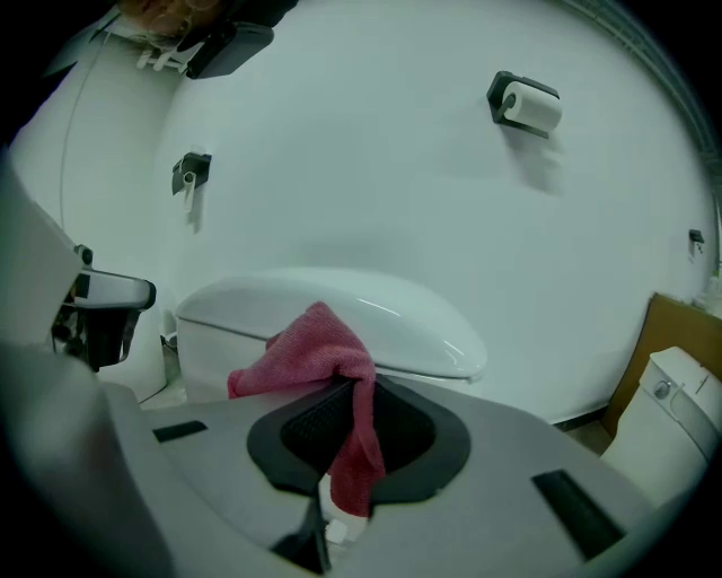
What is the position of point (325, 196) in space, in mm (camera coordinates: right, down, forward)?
(-92, -230, 382)

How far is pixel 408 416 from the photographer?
0.067m

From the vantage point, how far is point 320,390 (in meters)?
0.085

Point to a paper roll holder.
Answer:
[529, 103]

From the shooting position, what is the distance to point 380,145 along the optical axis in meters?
0.324

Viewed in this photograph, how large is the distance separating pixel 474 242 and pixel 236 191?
27.94 inches

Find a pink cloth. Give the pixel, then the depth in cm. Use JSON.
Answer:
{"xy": [328, 360], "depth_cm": 10.1}

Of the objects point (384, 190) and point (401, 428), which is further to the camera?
point (384, 190)

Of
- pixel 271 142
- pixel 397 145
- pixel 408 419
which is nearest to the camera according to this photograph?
pixel 408 419

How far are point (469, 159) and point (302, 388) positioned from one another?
0.482 metres

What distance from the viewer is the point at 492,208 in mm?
298

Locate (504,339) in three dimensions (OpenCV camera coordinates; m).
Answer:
(0.351, 0.120, 0.345)

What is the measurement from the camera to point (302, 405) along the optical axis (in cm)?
6.6

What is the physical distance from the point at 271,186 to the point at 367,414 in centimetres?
55.8

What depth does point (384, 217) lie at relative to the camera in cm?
36.1

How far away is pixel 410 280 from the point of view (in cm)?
37.4

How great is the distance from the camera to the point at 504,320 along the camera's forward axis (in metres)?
0.338

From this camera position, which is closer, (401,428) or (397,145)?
(401,428)

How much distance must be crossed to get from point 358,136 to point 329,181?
134 millimetres
